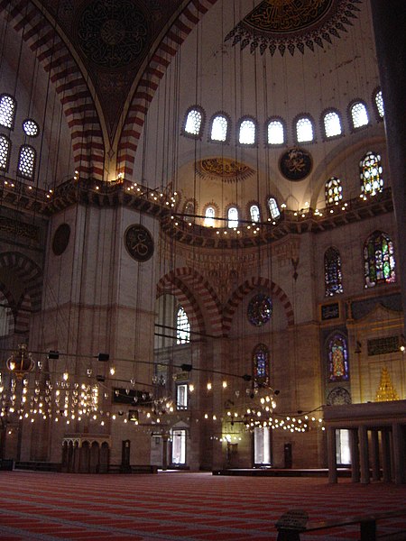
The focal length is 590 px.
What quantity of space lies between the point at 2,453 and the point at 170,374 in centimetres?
795

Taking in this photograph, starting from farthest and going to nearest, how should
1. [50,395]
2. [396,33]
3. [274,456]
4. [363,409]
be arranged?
[274,456] > [50,395] > [363,409] > [396,33]

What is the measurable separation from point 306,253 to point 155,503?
1482 cm

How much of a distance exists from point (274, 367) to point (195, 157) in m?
8.10

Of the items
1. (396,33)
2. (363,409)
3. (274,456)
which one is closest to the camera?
(396,33)

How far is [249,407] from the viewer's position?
22.0 meters

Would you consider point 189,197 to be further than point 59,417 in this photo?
Yes

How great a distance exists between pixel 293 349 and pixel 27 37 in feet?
43.0

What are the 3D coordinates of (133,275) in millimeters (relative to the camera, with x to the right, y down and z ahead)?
(-2187, 155, 18531)

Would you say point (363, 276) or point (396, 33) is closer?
point (396, 33)

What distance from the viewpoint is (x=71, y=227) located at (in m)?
18.6

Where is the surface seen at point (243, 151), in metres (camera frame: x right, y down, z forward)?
(1.50, -4.48, 22.20)

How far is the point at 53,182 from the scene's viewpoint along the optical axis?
19.8 m

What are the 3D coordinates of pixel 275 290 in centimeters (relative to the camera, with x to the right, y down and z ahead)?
(268, 75, 2186)

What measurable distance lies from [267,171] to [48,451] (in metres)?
12.5

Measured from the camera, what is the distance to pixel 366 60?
769 inches

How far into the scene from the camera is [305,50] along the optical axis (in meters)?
20.1

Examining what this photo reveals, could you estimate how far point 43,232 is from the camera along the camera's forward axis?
65.2ft

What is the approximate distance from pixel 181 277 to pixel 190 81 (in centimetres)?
721

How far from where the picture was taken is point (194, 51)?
62.6 ft

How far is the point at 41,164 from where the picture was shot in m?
20.0

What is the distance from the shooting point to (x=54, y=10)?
17031 millimetres
